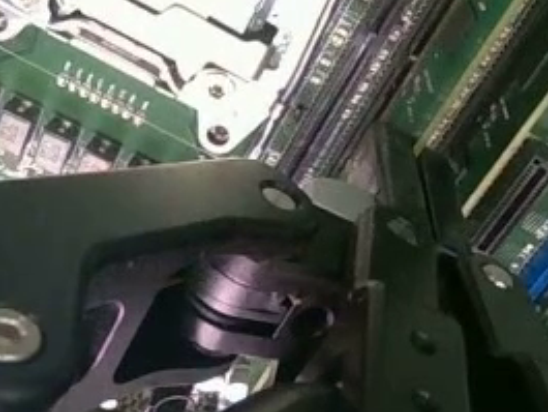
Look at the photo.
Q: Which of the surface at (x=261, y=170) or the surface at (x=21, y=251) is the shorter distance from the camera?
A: The surface at (x=21, y=251).
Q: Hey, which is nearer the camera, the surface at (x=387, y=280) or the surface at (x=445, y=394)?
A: The surface at (x=445, y=394).
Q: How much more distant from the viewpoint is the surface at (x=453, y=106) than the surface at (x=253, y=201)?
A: 6.5 centimetres.
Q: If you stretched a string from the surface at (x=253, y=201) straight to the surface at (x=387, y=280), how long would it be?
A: 2.2 centimetres.
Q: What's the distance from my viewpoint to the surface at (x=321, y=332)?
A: 11.9 centimetres.
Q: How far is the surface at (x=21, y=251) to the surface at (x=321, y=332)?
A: 4.9 centimetres.
